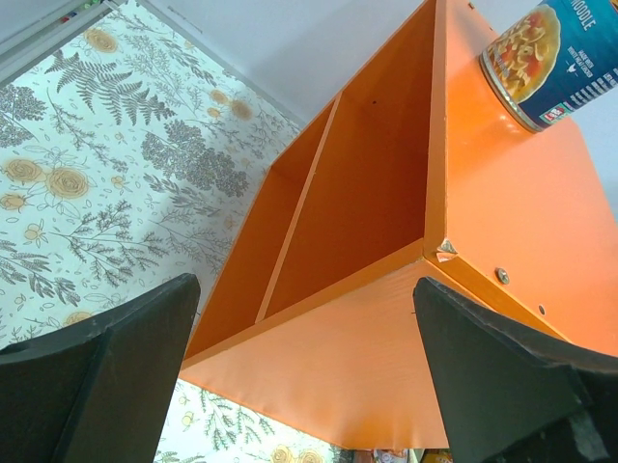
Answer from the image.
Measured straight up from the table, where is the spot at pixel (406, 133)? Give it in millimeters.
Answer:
206
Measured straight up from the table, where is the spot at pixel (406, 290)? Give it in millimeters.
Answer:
315
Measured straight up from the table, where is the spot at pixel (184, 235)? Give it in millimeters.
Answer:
0
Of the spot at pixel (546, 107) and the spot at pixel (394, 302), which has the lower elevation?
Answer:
spot at pixel (394, 302)
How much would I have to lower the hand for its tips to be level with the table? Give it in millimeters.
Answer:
308
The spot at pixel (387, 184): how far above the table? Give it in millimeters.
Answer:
189
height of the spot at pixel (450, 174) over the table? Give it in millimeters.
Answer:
348
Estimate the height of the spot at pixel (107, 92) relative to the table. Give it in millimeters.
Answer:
0
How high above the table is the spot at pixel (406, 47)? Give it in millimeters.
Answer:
282
